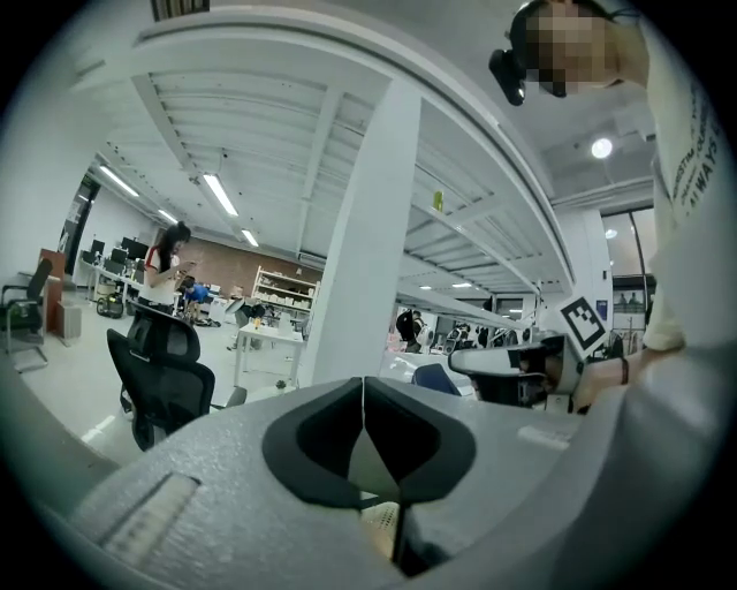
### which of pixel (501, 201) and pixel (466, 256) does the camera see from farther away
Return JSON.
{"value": "pixel (501, 201)"}

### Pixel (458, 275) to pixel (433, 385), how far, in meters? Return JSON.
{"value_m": 1.39}

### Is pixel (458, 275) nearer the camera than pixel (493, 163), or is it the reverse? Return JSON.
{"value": "pixel (493, 163)"}

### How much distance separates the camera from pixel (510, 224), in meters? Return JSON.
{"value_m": 2.00}

